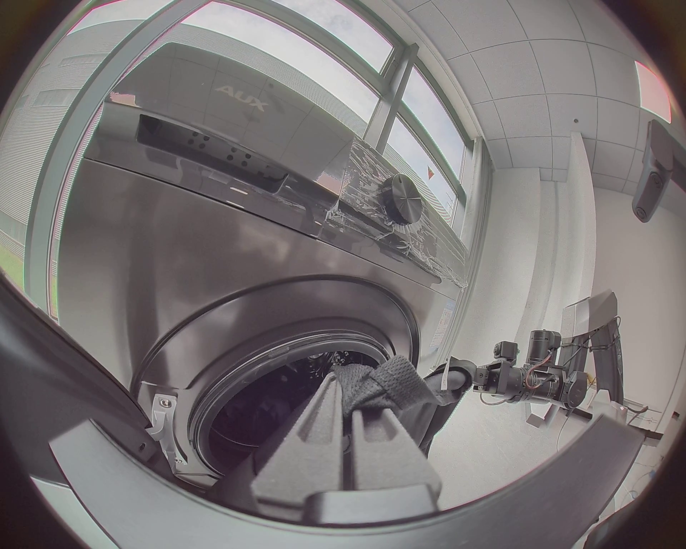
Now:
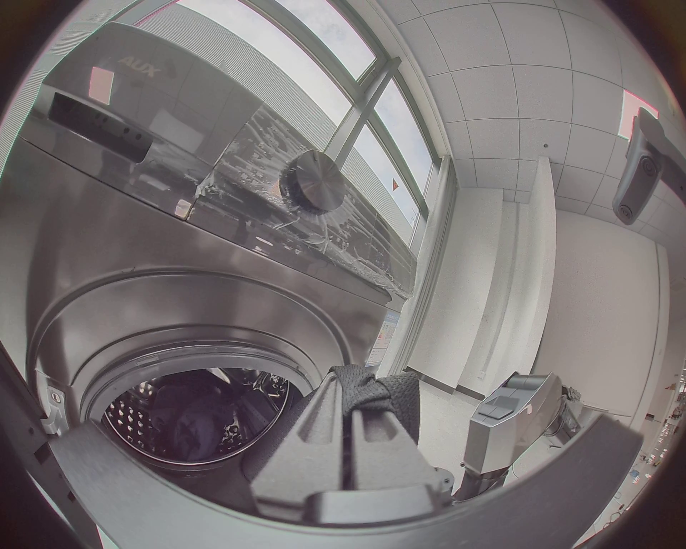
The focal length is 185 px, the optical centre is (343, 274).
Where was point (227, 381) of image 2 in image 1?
[295, 370]
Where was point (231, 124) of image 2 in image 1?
[340, 157]
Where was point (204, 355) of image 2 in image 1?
[322, 343]
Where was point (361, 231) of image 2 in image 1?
[430, 234]
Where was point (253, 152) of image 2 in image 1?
[359, 181]
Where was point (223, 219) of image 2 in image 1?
[343, 236]
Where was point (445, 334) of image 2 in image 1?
[488, 322]
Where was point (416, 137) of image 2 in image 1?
[445, 122]
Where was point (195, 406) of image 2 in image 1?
[272, 394]
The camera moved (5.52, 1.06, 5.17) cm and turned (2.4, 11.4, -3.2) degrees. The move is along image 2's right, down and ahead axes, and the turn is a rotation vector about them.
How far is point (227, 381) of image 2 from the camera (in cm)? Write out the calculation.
Same point in image 1: (295, 370)
Lens distortion: too large to triangulate
Depth: about 41.6 cm
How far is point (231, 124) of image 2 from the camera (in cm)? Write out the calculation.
Same point in image 1: (340, 157)
Lens distortion: too large to triangulate
Depth: about 10.0 cm
